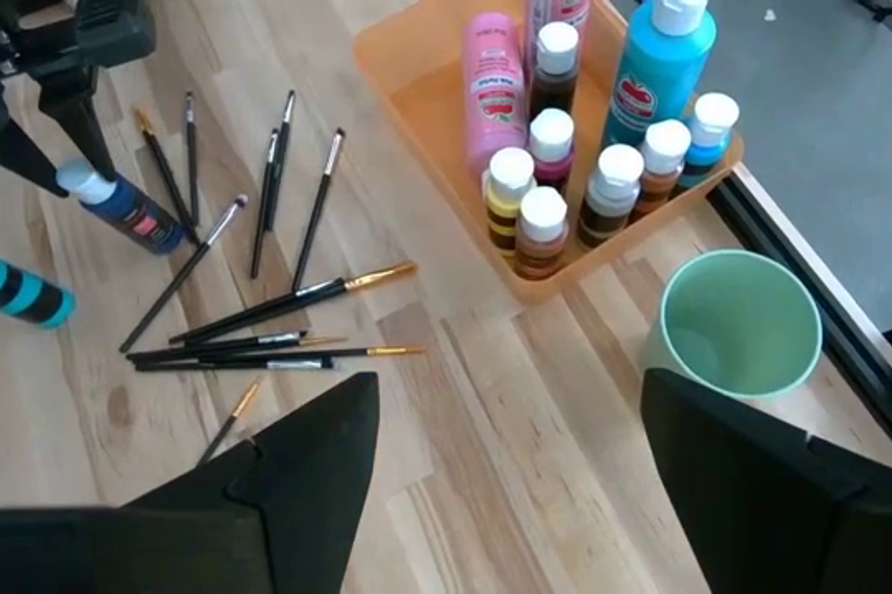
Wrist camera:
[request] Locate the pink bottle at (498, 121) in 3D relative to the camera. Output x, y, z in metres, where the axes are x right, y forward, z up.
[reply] (0.021, 0.399, 0.131)
